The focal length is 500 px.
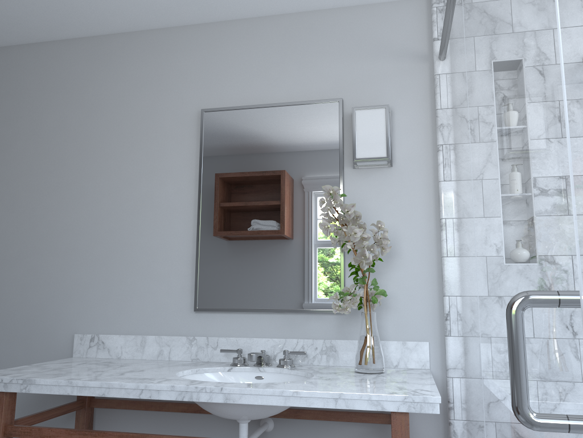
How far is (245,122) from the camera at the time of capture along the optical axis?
7.93 feet

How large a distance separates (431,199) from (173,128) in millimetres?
1297

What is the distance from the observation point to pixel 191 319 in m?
2.35

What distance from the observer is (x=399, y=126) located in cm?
228

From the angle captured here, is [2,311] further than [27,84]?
No

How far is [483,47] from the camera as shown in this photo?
3.06m

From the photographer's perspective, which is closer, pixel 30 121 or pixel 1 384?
pixel 1 384

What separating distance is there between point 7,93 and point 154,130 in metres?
0.93

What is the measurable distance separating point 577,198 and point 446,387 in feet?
4.24

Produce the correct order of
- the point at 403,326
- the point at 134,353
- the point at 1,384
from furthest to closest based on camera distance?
1. the point at 134,353
2. the point at 403,326
3. the point at 1,384

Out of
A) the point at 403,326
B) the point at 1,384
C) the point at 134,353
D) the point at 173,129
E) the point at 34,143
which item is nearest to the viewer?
the point at 1,384

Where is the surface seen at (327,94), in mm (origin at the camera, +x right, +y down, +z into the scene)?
(168, -586, 2380)

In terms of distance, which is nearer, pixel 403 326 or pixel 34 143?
pixel 403 326

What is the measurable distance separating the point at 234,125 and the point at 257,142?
147 millimetres

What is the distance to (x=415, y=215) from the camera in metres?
2.21

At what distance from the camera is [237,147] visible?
2406mm

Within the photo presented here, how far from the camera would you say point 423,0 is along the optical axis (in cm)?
235

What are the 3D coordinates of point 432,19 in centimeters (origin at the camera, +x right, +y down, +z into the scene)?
(64, -91, 229)

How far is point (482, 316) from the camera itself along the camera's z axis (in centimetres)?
245

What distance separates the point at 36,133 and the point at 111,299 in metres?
1.01

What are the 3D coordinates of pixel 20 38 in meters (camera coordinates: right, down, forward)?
(-1.47, -0.98, 2.75)

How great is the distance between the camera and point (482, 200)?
2.74 m

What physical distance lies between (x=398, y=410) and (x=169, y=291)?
50.5 inches
